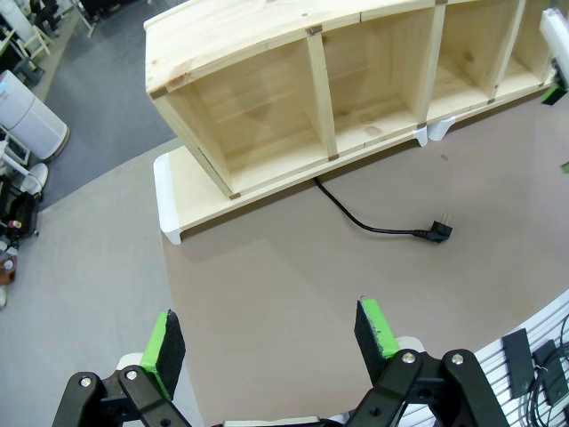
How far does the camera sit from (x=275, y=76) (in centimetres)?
59.2

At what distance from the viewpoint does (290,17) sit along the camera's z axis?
34.1cm

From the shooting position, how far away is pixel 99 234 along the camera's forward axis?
169.2cm

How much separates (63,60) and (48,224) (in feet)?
8.181

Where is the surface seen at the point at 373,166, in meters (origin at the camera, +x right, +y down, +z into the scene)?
(0.177, -0.101, 0.614)

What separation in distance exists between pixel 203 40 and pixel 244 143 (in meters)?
0.270

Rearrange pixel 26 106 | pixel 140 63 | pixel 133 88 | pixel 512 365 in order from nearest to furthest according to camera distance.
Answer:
pixel 512 365 < pixel 26 106 < pixel 133 88 < pixel 140 63

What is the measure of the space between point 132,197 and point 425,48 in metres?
1.737

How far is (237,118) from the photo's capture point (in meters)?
0.643

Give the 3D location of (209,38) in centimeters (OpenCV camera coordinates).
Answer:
(-9.4, -22.5, 35.4)

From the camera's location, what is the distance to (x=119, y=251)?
1.611m

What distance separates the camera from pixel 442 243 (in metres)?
0.527

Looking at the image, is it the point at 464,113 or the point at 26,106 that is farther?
the point at 26,106

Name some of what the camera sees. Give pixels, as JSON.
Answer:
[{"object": "cable", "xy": [364, 225]}]

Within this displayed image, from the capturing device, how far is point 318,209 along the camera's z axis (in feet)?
1.979

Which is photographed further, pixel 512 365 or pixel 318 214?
pixel 318 214

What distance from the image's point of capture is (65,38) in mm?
3304

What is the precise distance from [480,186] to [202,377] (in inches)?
25.11
